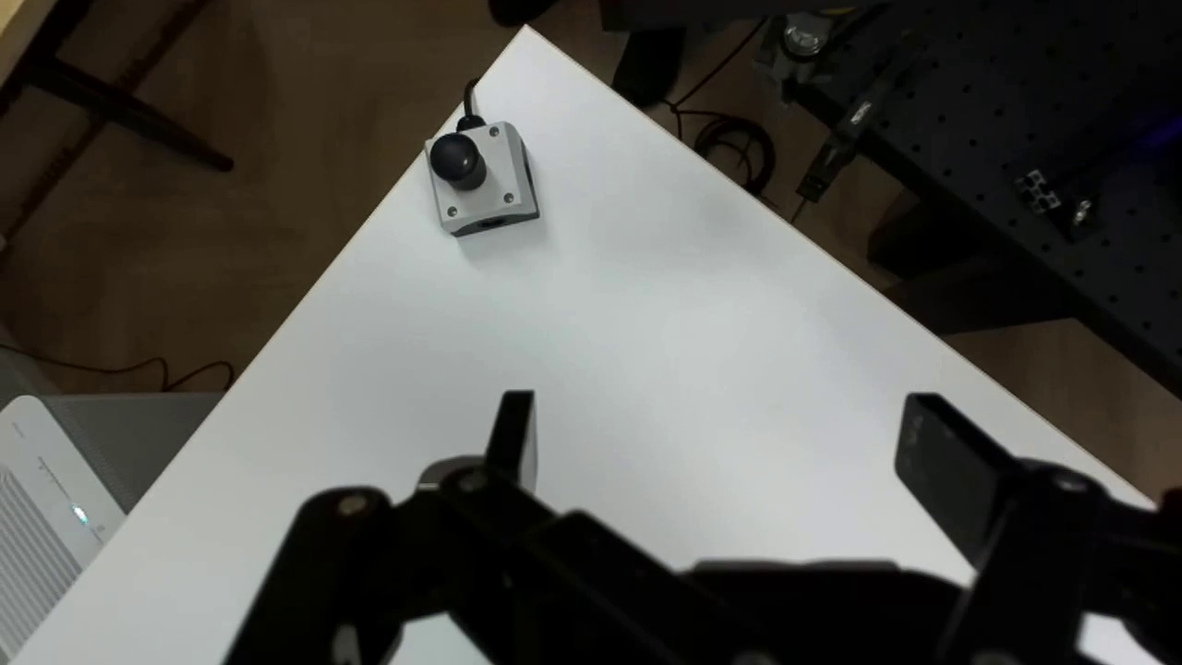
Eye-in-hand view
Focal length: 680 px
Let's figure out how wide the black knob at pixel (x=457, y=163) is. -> From the image, the width of the black knob at pixel (x=457, y=163) is estimated at 5 centimetres.
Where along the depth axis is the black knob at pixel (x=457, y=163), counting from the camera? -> The camera sees the black knob at pixel (x=457, y=163) at a depth of 52 centimetres.
